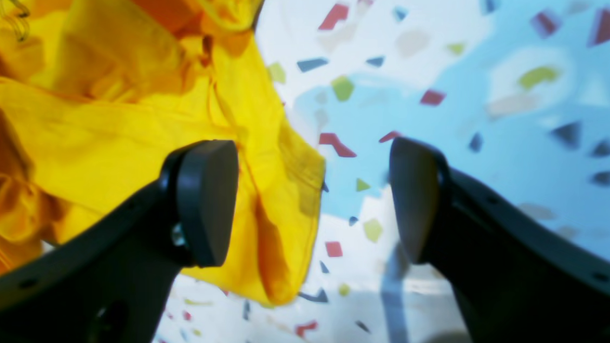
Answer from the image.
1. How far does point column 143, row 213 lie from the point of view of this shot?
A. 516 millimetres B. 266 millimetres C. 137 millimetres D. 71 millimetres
D.
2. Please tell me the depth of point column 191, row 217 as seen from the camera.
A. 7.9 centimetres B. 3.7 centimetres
A.
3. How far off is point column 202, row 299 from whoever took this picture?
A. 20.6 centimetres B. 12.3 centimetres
A.
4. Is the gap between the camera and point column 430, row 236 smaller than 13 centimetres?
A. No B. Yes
B.
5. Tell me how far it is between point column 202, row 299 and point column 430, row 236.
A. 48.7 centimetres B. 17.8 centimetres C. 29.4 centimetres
B.
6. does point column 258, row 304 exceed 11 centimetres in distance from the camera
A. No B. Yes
B.
